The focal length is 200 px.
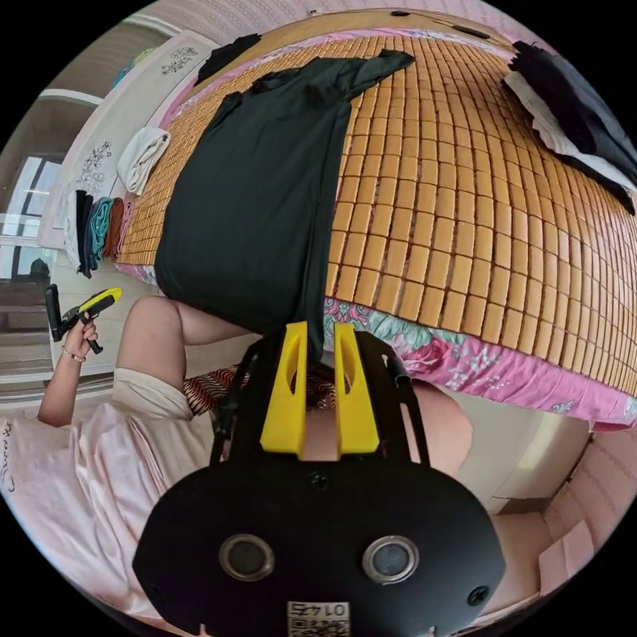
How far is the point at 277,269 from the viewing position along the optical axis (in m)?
0.263

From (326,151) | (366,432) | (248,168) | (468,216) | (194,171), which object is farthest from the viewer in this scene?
(194,171)

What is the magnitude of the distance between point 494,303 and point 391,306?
0.387ft

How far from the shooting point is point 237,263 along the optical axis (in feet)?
0.958

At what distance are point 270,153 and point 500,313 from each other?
407 mm

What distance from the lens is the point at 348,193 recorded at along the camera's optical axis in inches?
9.03

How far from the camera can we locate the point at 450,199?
0.181 meters

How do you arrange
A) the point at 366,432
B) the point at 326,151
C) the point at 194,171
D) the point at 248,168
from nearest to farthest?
the point at 366,432, the point at 326,151, the point at 248,168, the point at 194,171

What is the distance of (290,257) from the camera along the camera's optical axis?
254 millimetres

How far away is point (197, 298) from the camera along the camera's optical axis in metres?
0.370

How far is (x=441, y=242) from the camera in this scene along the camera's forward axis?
18.9 centimetres

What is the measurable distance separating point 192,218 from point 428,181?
0.431m

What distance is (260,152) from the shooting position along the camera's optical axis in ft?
0.930

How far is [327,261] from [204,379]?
436mm

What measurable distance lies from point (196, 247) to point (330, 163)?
28.6cm

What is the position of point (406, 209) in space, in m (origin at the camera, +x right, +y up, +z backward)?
(0.102, 0.128, -0.203)

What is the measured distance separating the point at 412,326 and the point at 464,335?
0.193 feet

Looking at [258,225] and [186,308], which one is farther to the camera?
[186,308]

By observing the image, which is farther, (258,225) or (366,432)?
(258,225)

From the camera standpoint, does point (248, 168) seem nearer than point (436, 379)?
No

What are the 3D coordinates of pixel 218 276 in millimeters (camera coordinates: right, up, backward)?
(-170, 72, -314)

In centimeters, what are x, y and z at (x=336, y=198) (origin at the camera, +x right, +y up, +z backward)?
(2.2, 15.3, -23.2)

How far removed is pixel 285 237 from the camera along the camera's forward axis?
0.256 metres
